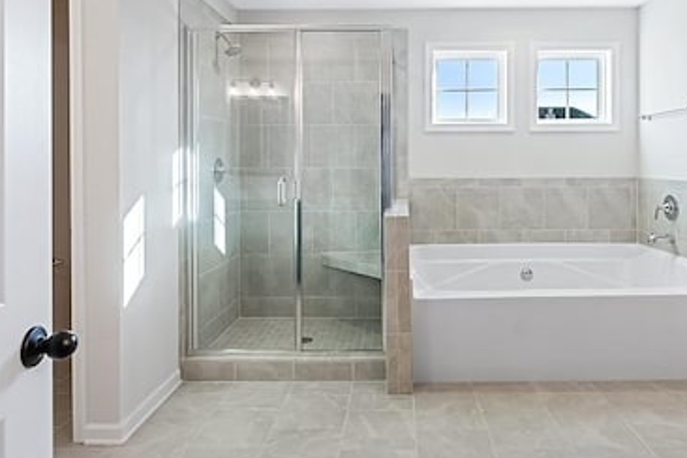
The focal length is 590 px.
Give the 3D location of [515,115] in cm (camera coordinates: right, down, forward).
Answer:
(135, -89, 447)

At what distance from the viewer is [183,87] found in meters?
3.42

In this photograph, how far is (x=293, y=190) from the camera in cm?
377

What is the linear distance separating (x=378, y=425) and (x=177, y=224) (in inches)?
60.5

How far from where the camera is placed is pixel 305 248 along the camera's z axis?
383 cm

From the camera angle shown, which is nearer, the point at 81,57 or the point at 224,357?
the point at 81,57

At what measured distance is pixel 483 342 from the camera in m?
3.28

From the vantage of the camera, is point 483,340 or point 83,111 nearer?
point 83,111

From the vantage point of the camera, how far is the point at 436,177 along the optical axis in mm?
4574

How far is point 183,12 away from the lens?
3411mm

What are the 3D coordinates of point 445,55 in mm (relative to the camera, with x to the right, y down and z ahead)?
(809, -1369, 4511)

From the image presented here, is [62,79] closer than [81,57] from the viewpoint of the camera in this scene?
No

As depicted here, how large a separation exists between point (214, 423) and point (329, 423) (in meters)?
0.54

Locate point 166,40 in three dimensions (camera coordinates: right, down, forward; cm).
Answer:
(-93, -101, 317)

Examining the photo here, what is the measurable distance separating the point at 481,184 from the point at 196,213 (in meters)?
2.16

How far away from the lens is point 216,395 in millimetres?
3303

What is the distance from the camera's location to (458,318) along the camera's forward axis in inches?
129

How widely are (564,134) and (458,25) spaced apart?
1180 mm

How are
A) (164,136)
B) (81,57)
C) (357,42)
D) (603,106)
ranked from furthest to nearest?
1. (603,106)
2. (357,42)
3. (164,136)
4. (81,57)

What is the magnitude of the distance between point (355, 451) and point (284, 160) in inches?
74.0

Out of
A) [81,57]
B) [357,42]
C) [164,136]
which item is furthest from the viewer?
[357,42]

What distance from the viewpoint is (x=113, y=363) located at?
2.78m

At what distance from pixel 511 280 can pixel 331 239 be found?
1.41 metres
